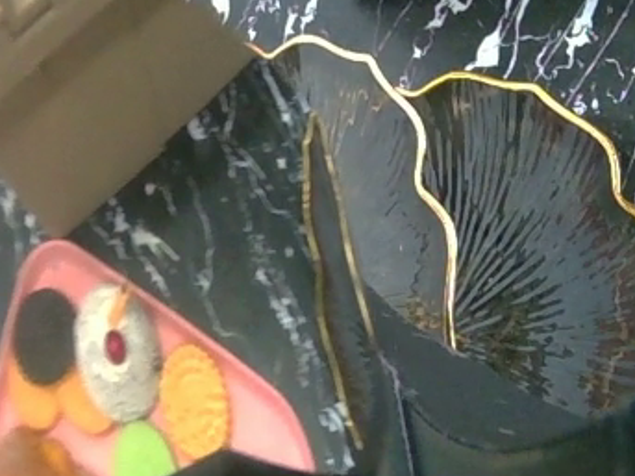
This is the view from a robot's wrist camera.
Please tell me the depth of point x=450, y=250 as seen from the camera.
16.1 inches
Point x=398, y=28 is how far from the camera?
18.2 inches
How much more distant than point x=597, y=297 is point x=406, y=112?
3.5 inches
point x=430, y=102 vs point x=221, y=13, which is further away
point x=221, y=13
